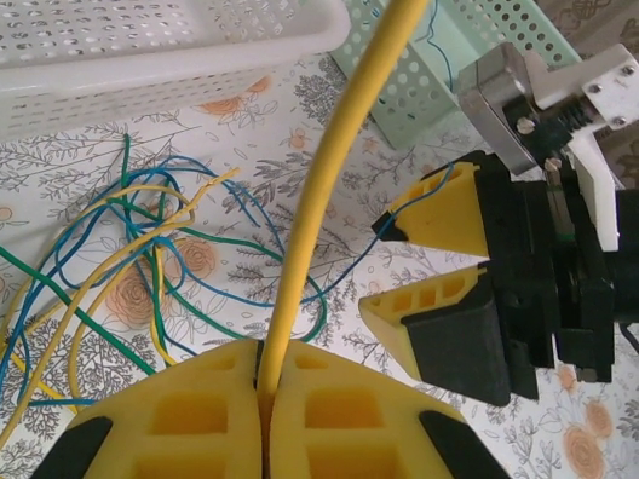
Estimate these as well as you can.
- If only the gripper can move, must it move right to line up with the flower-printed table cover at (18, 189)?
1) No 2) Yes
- 1) No
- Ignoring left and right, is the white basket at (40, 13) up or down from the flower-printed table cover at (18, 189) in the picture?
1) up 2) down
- 1) up
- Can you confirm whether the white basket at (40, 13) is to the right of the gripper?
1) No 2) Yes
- 1) No
